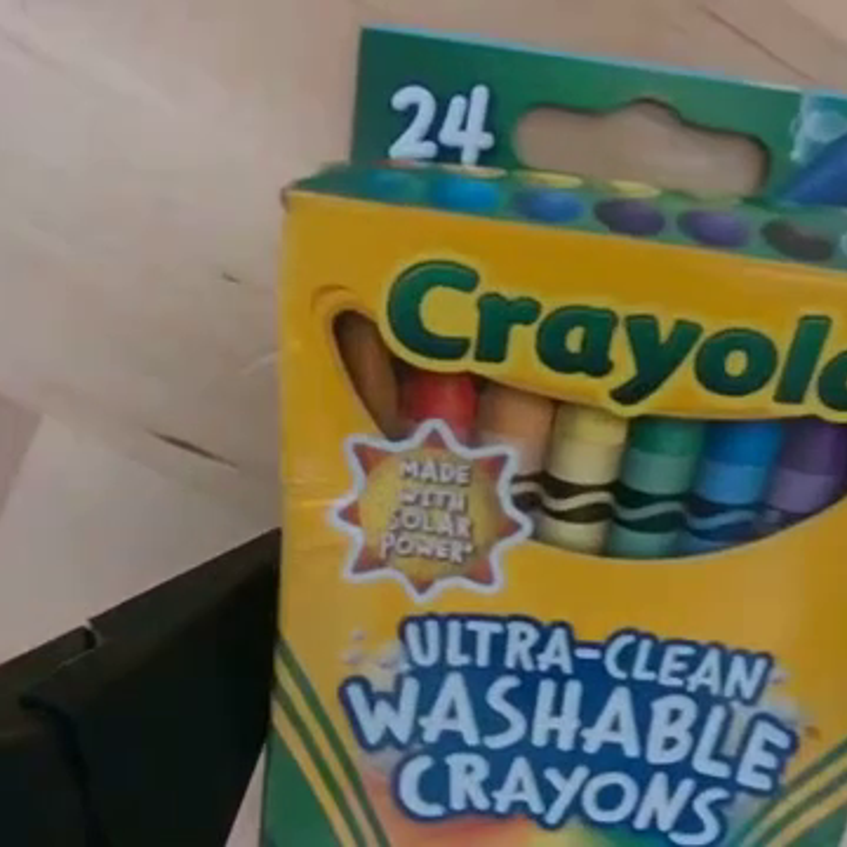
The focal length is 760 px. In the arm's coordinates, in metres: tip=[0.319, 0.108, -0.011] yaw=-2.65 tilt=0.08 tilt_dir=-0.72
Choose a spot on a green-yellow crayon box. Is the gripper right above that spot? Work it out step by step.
Green-yellow crayon box: at (636, 471)
Going straight down, the gripper lands at: (586, 557)
Error right in the picture ≈ 0.002 m
Error up in the picture ≈ 0.024 m
Picture right, in the arm's axes = (cos(yaw), sin(yaw)) = (cos(-2.65), sin(-2.65)) = (-0.882, -0.472)
Picture up, in the arm's axes = (-sin(yaw), cos(yaw)) = (0.472, -0.882)
Move = error right × picture right + error up × picture up = 0.002 × (-0.882, -0.472) + 0.024 × (0.472, -0.882) = (0.010, -0.022) m
Goal = tip + move = (0.319, 0.108) + (0.010, -0.022) = (0.329, 0.086) m
Length of the move = √(0.010² + (-0.022)²) = 0.024 m
Lined up (within 0.02 m)? 0.024 ≥ 0.02, so no
